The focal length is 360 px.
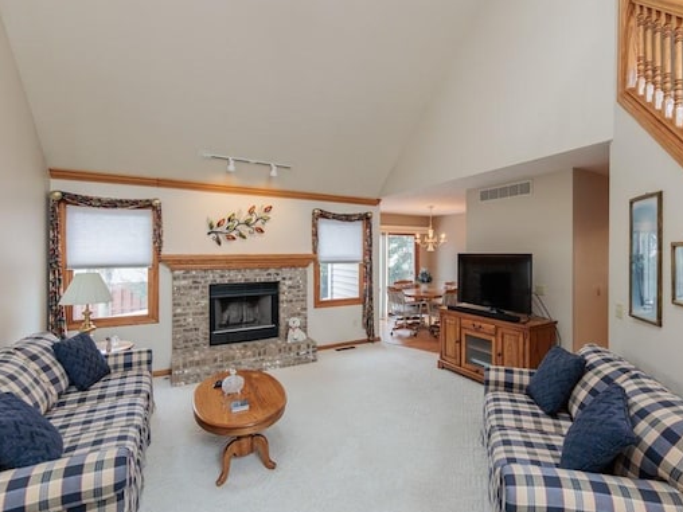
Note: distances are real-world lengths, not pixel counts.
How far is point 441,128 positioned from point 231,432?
4.05 meters

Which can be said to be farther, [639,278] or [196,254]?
[196,254]

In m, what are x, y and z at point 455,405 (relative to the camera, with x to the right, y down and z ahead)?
(1.18, 1.52, 3.55)

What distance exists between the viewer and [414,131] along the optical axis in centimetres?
505

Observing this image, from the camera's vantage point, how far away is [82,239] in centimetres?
458

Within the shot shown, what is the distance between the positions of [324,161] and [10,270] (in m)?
3.52

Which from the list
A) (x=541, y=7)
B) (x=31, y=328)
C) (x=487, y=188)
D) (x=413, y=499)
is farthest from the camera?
(x=487, y=188)

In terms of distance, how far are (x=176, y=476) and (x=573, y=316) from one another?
4043 mm

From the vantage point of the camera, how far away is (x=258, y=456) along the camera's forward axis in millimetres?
2786

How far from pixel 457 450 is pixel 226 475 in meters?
1.70

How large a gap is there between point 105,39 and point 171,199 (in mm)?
1956

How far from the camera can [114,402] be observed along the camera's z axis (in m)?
2.77

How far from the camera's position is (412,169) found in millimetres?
5231

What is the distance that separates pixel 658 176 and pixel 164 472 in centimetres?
391

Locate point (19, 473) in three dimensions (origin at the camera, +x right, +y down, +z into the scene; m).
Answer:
(-1.35, 0.93, 1.66)

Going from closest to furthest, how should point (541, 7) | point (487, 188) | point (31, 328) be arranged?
point (541, 7) < point (31, 328) < point (487, 188)

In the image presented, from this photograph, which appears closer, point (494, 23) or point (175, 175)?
point (494, 23)

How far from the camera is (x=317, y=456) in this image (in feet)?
9.05

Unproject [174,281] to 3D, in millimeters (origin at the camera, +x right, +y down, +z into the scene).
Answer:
(-2160, 336, 4959)

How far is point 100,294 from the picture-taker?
3645 mm

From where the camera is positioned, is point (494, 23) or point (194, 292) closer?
point (494, 23)

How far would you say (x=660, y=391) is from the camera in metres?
1.72

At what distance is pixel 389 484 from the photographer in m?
2.37
